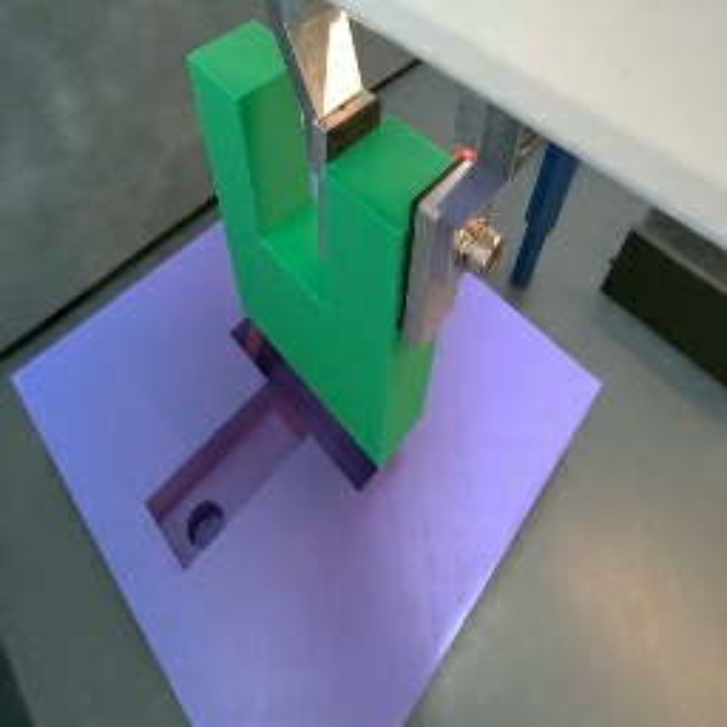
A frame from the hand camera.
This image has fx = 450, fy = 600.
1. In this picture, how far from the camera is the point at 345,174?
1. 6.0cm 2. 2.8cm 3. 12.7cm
3
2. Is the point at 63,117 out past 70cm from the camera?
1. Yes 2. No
2
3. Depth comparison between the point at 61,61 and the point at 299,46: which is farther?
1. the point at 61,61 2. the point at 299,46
1
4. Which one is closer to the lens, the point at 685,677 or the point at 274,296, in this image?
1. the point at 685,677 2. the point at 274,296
2
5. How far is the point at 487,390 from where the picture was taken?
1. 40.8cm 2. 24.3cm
2
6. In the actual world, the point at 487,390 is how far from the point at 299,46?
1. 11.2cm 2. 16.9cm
2
